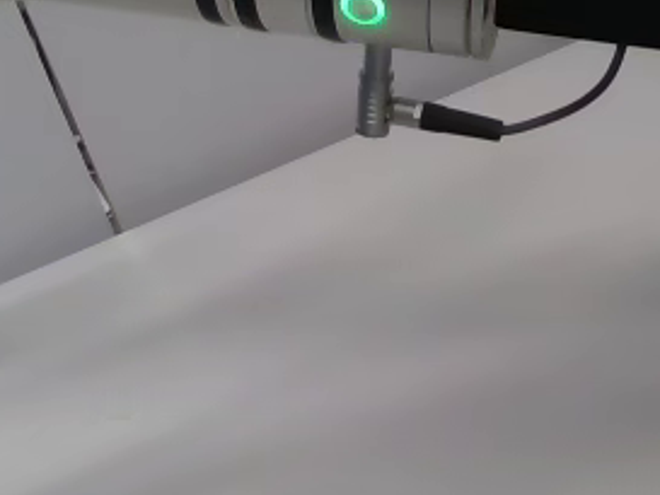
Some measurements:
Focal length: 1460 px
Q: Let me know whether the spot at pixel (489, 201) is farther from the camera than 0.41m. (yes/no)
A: yes
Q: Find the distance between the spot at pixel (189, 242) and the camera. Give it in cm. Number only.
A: 78.4
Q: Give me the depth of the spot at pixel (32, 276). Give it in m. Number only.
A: 0.814
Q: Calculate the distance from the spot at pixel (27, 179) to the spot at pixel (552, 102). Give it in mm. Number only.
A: 294
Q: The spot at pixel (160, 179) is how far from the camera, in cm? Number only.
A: 84.6
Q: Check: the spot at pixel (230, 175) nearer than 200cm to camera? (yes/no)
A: yes
